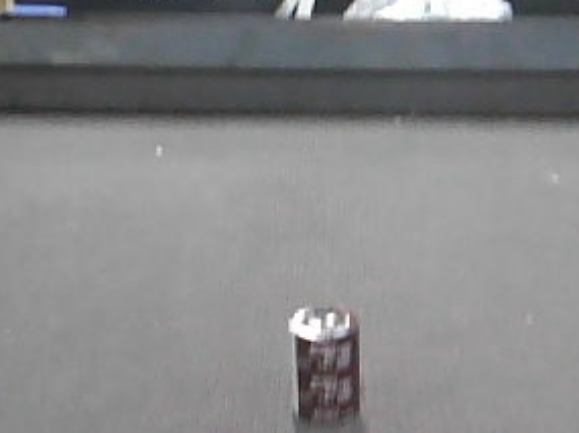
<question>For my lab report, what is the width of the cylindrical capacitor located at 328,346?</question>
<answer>28 millimetres.</answer>
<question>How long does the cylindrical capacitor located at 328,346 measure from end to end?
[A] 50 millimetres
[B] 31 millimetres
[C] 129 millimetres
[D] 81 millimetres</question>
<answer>A</answer>
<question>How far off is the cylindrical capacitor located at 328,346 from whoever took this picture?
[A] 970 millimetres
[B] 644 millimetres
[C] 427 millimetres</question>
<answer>C</answer>
